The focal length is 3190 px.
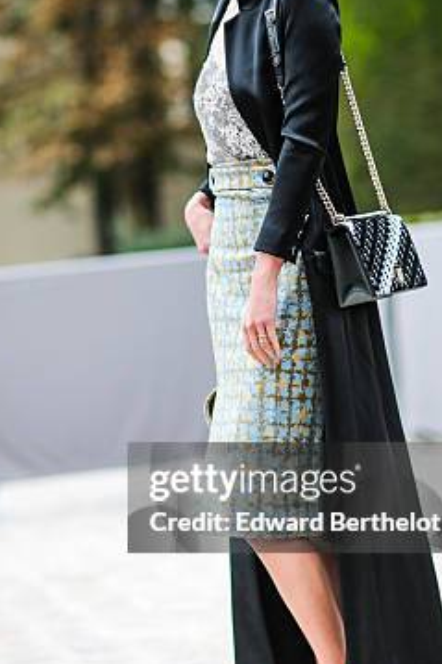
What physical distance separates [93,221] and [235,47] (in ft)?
170

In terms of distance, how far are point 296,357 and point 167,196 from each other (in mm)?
49205

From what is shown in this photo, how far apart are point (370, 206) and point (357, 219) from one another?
1453cm

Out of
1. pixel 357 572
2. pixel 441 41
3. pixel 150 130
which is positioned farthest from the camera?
pixel 150 130

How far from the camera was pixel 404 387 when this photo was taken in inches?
655

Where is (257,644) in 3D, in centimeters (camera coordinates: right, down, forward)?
(9, 73, 742)

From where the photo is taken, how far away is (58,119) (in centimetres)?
5035

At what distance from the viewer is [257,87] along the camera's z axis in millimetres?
6929

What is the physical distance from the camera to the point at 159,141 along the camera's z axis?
50.1 m

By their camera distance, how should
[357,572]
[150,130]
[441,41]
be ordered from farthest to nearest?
[150,130]
[441,41]
[357,572]

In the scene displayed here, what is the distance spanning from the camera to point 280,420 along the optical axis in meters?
6.92

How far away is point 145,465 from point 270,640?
1268 mm

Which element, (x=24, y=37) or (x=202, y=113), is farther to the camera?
(x=24, y=37)

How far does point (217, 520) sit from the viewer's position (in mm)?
7075

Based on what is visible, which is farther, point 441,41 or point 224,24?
point 441,41

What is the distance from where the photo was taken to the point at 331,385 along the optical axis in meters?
6.81

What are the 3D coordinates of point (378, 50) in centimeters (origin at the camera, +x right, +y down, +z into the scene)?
(123, -219, 2486)

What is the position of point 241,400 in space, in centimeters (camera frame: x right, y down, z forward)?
(4, 15, 698)

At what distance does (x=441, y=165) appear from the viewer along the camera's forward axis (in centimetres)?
2493

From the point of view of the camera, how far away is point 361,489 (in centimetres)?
688

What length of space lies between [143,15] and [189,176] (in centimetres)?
387

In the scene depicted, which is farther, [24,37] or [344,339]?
[24,37]

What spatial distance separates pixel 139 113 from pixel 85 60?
1.76 metres
